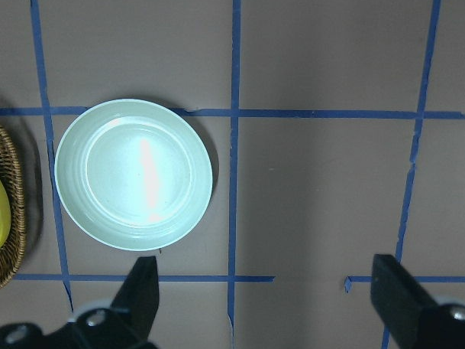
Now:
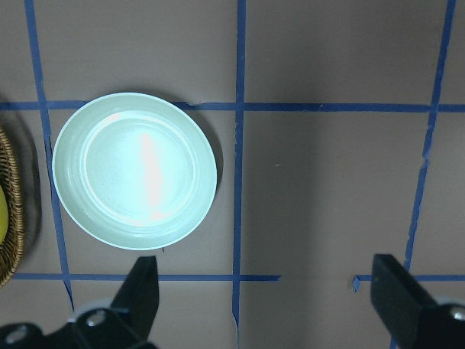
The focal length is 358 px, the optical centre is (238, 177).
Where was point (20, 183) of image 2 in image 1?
[24, 185]
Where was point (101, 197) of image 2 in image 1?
[101, 200]
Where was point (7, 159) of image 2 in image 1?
[11, 162]
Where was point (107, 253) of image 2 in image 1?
[106, 254]
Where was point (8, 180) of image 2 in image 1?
[11, 182]
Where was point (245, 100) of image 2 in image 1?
[240, 107]
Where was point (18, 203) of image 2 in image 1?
[21, 204]
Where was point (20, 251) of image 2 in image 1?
[21, 251]
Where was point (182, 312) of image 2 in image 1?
[178, 312]
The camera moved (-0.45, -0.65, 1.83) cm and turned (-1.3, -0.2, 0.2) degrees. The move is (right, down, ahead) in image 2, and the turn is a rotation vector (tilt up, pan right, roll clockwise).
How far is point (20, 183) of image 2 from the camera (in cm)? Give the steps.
In image 1: (24, 185)
Lens distortion: small
Corrected for the turn = (24, 185) rotated by (1.3, 0.2, -0.2) degrees = (26, 178)
Shift in x = 26 - 20 = 6 px, too small to triangulate
Depth by eye ≈ 46.1 cm
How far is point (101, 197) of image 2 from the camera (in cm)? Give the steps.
In image 1: (101, 200)
Lens distortion: small
Corrected for the turn = (101, 200) rotated by (1.3, 0.2, -0.2) degrees = (103, 192)
Shift in y = 192 - 197 = -5 px, too small to triangulate
Depth by eye ≈ 46.0 cm
